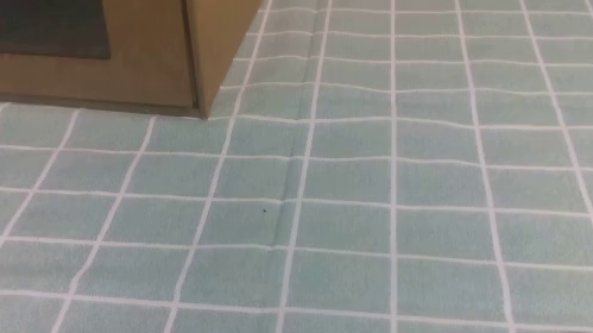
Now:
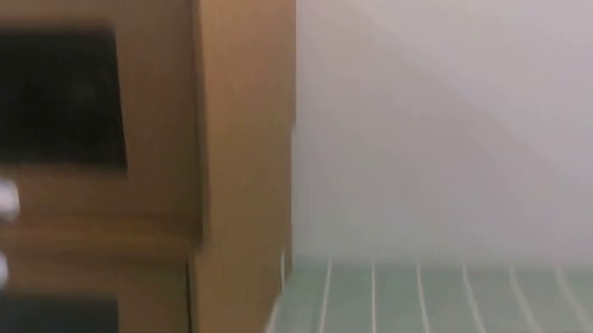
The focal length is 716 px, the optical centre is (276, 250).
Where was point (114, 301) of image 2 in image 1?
out of view
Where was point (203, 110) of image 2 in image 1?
out of view
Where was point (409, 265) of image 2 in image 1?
out of view
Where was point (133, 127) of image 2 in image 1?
out of view
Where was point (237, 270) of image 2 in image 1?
out of view
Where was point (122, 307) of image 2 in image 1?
out of view
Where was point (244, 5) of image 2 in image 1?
out of view
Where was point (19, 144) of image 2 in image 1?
out of view
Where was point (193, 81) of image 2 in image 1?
out of view
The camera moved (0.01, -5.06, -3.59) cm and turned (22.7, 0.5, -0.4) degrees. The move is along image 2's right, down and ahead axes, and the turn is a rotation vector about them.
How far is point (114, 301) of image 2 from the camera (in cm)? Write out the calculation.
Same point in image 1: out of view, so can't triangulate
Estimated depth ~ 44.3 cm
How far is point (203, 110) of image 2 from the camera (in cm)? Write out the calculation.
Same point in image 1: out of view, so can't triangulate
Estimated depth ~ 40.7 cm
